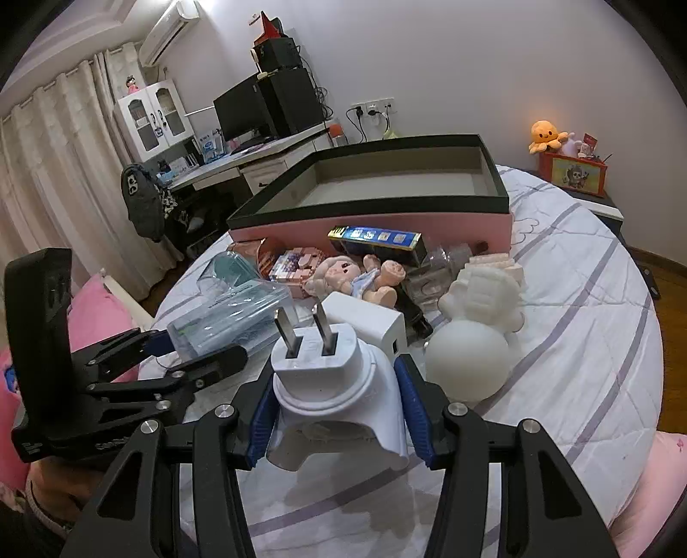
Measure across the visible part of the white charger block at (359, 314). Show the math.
Actual size ≈ 5.5 cm
Edges: (329, 295), (407, 344)
Apparent size = √((407 − 329)² + (344 − 295)²) = 92 px
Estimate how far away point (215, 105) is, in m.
1.358
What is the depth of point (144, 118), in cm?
140.8
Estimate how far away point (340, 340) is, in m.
0.086
